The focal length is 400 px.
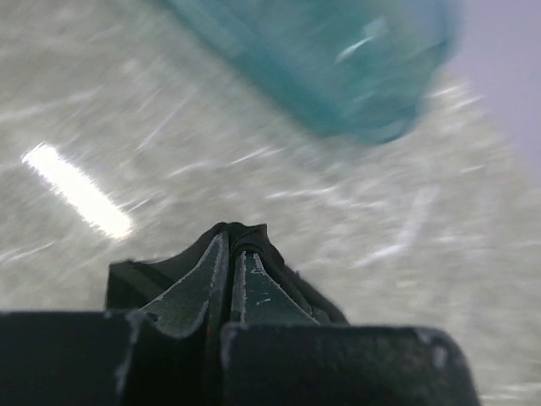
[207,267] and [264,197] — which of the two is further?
[264,197]

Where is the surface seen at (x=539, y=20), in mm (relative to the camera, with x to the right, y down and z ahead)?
(303, -206, 452)

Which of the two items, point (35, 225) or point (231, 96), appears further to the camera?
point (231, 96)

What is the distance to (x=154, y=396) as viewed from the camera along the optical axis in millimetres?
45

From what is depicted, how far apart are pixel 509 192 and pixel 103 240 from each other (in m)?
0.542

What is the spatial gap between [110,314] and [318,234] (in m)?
0.389

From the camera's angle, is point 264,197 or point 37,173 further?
point 264,197

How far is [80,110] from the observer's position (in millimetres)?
327

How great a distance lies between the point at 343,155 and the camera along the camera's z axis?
1.466ft

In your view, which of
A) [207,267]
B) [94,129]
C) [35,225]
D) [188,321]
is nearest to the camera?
[188,321]

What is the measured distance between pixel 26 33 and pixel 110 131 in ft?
0.342

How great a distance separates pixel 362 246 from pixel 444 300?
137 mm

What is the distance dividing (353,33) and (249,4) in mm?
133

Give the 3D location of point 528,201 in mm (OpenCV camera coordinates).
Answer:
(377, -2, 589)

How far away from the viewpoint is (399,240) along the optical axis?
0.466 metres

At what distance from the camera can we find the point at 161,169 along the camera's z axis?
35.1 cm

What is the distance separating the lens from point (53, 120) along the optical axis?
316mm

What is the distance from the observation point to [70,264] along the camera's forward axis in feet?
1.004

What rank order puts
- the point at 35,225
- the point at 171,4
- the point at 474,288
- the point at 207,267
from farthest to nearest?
1. the point at 474,288
2. the point at 171,4
3. the point at 35,225
4. the point at 207,267

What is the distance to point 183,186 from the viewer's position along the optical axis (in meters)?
0.358

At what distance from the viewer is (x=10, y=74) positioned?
307 mm

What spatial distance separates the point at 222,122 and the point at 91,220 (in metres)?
0.153

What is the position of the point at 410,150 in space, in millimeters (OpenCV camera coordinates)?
(173, -65, 496)
